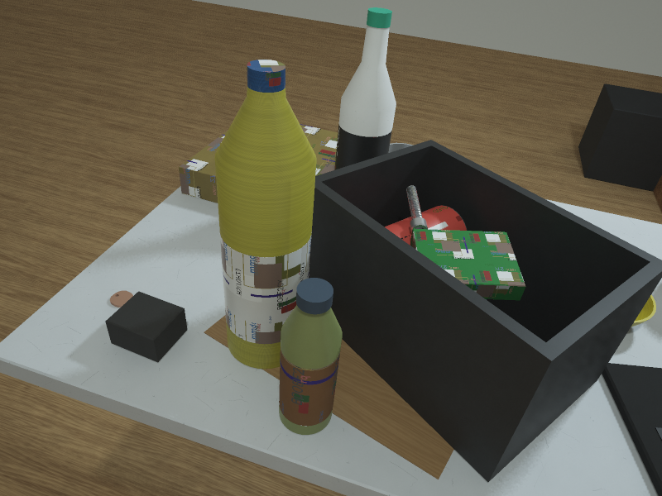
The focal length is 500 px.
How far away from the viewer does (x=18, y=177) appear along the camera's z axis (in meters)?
2.281

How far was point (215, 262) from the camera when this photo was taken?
2.238 ft

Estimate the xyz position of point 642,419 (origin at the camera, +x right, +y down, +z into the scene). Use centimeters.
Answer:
(32.1, 17.7, 51.7)

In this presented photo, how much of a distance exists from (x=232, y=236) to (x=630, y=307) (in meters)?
0.362

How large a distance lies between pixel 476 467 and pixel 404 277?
191 mm

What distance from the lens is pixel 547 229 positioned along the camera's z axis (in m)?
0.540

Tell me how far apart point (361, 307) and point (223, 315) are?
0.584 feet

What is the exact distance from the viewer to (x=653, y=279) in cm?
45.0

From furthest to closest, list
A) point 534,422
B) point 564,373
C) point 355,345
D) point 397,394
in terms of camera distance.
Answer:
point 355,345, point 397,394, point 534,422, point 564,373

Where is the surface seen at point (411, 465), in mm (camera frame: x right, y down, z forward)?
(76, 203, 471)

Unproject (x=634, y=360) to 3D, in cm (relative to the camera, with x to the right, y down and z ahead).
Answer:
(36.2, 13.4, 59.9)

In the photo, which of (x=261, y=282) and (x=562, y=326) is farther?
(x=562, y=326)

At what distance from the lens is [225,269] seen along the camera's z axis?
0.485 meters

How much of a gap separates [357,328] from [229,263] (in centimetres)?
16.6

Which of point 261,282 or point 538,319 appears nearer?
point 261,282

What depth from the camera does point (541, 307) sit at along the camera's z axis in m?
0.579

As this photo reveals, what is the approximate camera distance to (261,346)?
52.3cm

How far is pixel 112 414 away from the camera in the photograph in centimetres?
137.0

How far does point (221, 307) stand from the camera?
0.614 m

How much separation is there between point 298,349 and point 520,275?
23.2 cm

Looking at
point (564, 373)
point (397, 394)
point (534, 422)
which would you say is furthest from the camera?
point (397, 394)

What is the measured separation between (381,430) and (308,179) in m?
0.258

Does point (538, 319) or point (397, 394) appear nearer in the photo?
point (397, 394)
